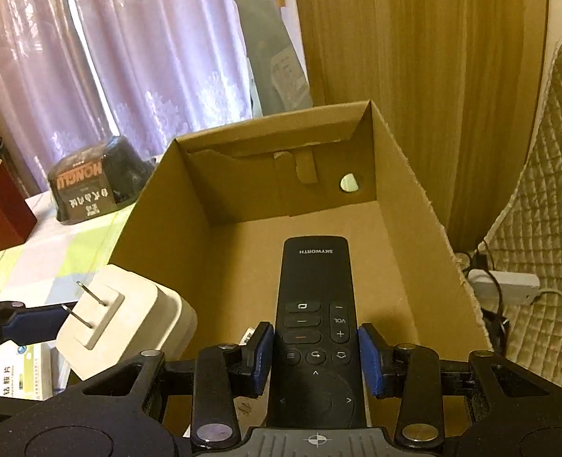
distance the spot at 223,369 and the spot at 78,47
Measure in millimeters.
About 1561 mm.
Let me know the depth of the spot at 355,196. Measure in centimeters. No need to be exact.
I'd estimate 40 cm.
